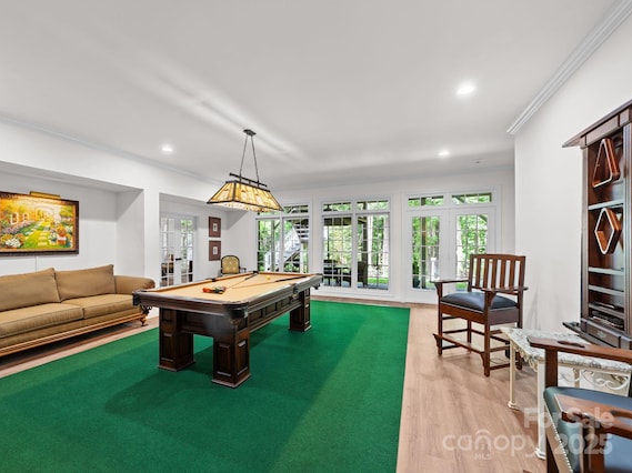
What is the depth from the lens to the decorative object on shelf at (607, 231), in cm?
164.3
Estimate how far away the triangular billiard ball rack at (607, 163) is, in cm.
165.9
